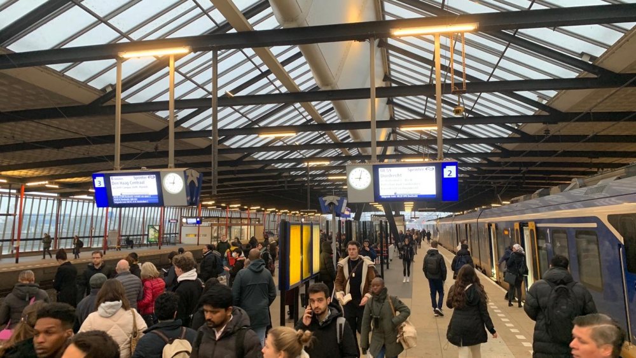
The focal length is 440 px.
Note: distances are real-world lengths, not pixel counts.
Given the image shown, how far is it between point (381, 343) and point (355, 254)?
1.72 m

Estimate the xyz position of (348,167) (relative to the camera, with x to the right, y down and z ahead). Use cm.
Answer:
(57, -21, 799)

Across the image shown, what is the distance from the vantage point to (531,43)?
11.7m

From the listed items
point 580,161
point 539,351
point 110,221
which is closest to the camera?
point 539,351

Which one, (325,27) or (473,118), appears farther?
(473,118)

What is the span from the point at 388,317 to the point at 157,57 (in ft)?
31.7

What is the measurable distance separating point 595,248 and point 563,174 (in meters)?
29.6

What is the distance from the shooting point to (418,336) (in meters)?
8.72

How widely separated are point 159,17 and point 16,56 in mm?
3130

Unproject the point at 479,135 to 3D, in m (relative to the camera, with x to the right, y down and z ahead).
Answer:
(8.55, -2.32, 23.05)

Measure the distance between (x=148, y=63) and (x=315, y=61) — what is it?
4.74m

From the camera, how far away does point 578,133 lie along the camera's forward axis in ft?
64.0

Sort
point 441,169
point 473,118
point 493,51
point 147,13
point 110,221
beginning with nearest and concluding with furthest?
point 441,169 → point 147,13 → point 493,51 → point 473,118 → point 110,221

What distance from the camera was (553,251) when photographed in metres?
9.46

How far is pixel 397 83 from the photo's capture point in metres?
21.0

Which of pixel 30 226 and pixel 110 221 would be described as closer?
pixel 30 226

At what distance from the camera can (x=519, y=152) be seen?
23.8 meters

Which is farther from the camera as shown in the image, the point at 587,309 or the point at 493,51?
the point at 493,51

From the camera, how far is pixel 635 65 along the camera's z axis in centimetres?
1122

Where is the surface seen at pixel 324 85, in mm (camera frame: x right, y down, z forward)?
(179, -2775, 12953)

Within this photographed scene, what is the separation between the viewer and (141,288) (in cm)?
645

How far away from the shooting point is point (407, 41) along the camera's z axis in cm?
1493

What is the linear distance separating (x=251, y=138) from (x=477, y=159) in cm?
1689
